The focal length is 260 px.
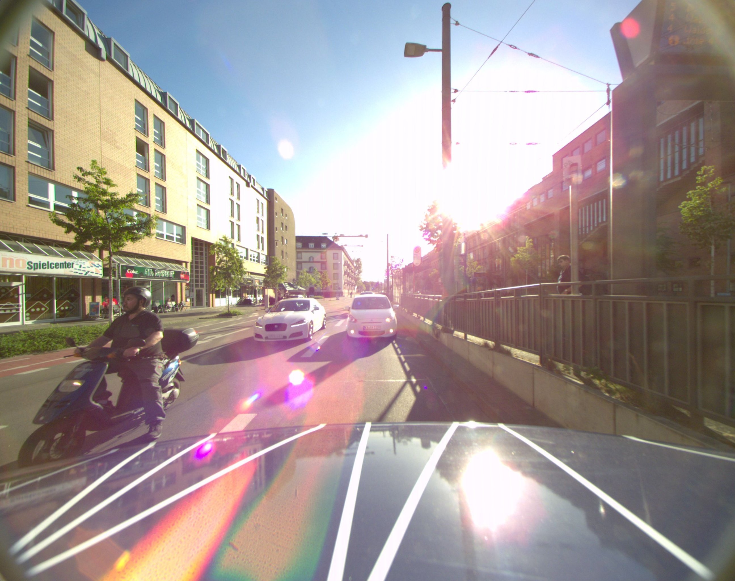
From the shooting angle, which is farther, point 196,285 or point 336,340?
point 196,285

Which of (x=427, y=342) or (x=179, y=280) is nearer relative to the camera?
(x=427, y=342)

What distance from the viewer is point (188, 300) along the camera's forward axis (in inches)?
1033

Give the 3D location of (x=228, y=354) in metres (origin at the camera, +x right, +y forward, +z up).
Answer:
(-4.18, 7.67, -1.81)

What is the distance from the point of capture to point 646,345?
1861 mm

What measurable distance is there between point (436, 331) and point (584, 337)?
17.7 feet

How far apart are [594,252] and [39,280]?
53.6 metres

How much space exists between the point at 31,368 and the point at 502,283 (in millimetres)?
58128

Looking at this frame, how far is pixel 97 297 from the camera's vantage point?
17.1 m

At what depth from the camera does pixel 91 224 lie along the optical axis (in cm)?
986

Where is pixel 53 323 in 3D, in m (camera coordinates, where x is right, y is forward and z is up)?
(-18.12, 14.84, -1.73)

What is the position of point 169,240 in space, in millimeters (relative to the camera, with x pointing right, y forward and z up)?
(-18885, 24425, 5017)

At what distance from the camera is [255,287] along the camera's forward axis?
4098cm

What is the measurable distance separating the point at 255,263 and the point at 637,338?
4205 cm

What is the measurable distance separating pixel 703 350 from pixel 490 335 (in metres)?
2.75

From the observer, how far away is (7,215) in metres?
12.4

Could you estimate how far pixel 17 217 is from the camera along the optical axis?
12729mm

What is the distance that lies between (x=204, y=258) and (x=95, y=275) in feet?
42.4

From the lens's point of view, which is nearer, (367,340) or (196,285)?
(367,340)

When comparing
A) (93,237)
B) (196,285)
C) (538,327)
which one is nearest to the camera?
(538,327)

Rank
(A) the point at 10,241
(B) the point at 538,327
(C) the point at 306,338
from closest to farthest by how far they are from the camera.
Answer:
(B) the point at 538,327 → (C) the point at 306,338 → (A) the point at 10,241

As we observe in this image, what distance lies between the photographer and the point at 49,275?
13.6 metres

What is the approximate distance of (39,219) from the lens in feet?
44.6
